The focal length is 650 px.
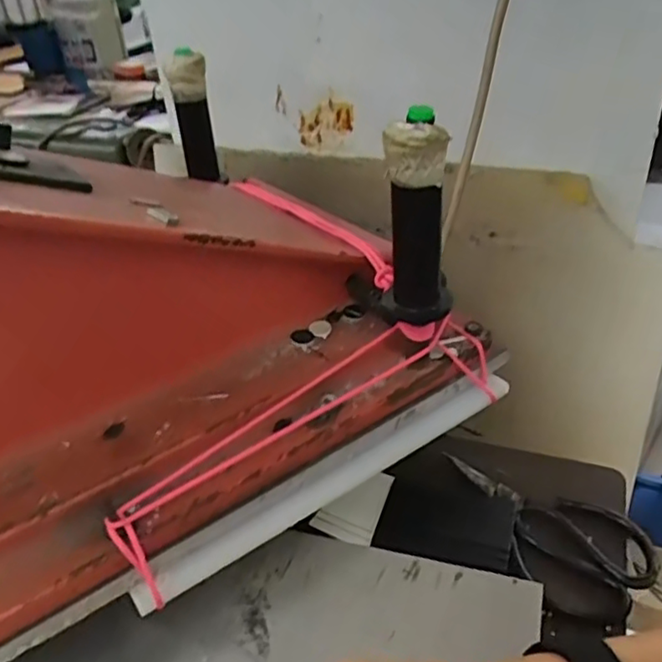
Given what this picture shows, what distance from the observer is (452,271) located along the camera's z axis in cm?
73.7

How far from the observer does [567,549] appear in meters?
0.487

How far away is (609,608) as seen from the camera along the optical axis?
1.466 ft

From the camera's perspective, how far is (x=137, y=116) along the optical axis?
2208 mm

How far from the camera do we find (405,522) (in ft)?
1.619

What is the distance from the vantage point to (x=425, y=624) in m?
0.419

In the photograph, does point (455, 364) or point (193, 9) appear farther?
point (193, 9)

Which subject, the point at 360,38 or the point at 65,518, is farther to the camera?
the point at 360,38

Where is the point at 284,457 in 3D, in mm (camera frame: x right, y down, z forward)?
(-30, 83, 424)

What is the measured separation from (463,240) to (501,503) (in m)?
0.296

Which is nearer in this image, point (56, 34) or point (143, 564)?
point (143, 564)

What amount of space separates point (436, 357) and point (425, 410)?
4.3cm

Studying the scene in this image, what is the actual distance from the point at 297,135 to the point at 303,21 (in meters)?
0.124

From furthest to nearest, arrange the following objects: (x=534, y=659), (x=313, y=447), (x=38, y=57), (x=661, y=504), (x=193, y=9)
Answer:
(x=38, y=57), (x=661, y=504), (x=193, y=9), (x=313, y=447), (x=534, y=659)

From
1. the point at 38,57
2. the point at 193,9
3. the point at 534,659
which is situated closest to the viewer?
the point at 534,659

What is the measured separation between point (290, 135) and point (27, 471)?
469 mm

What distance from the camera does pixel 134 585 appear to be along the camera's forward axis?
0.382 meters

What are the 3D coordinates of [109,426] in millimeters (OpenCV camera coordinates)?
(-146, 63, 427)

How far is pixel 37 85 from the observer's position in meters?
2.276

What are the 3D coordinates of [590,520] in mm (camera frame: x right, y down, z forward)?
(203, 148, 510)

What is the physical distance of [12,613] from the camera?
0.343 m

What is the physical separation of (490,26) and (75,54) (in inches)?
81.72

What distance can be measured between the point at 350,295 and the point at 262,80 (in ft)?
0.988
